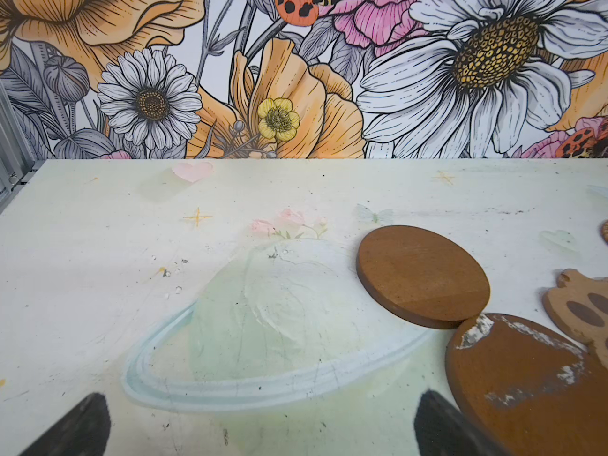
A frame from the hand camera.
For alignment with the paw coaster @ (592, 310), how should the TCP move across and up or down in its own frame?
27.1cm right, then 8.1cm down

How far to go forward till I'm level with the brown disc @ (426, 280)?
16.0cm

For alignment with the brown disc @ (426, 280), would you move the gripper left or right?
right

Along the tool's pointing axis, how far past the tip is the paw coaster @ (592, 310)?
13.9cm

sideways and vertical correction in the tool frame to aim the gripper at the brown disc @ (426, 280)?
14.1cm right, then 6.7cm down

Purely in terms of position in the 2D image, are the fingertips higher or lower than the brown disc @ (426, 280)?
lower

